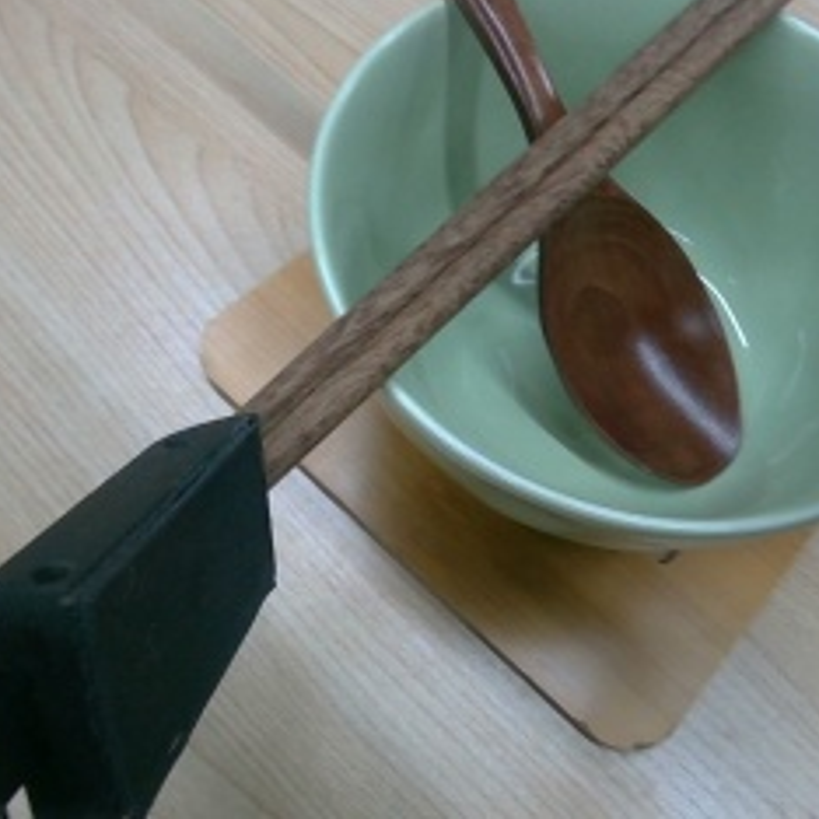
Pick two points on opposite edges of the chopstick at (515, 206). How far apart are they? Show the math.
True size ≈ 1.1 cm
Edge pixels: (493, 183), (538, 232)
Apparent size = √((538 - 493)² + (232 - 183)²) = 67 px
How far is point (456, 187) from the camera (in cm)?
17.7
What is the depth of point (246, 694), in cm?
15.2
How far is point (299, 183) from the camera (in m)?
0.208
